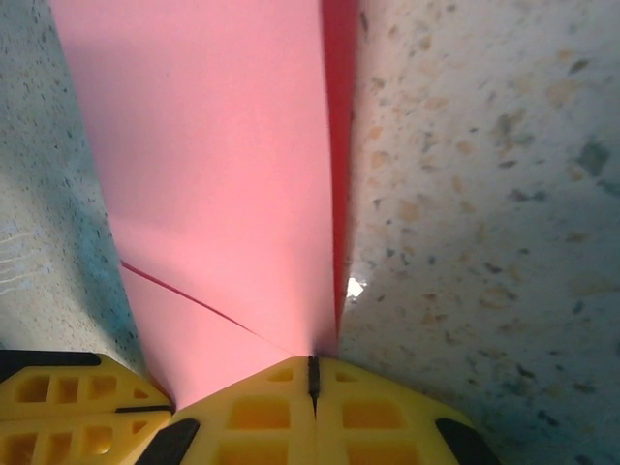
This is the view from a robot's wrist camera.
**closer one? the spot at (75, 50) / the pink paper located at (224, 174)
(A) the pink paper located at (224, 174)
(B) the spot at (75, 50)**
A

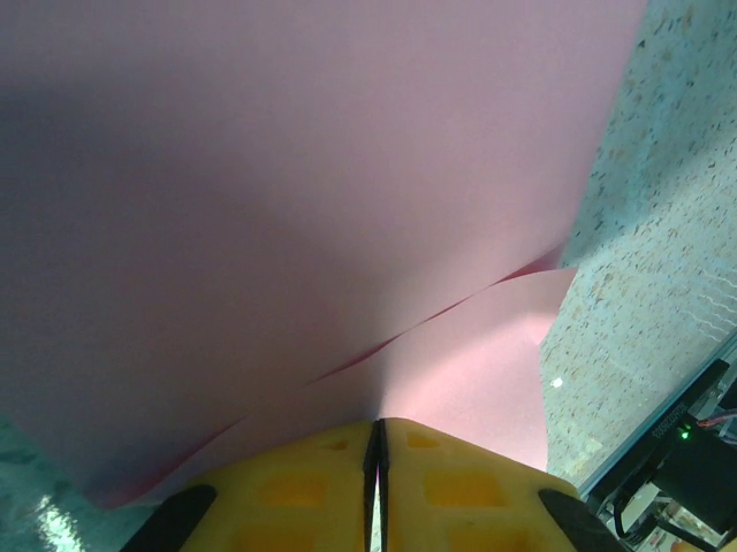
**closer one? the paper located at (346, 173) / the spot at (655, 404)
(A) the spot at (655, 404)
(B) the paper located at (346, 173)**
B

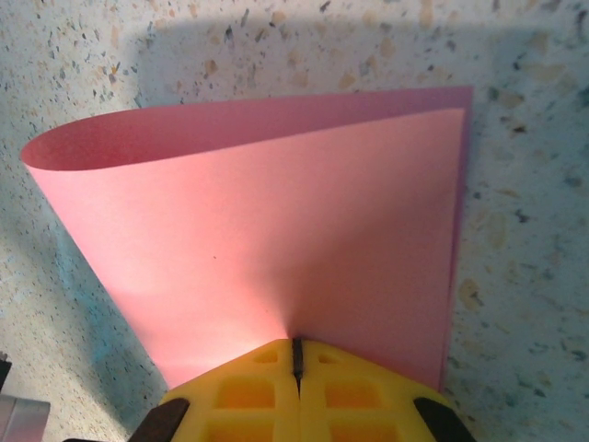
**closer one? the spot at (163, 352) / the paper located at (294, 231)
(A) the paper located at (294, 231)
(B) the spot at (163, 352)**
A

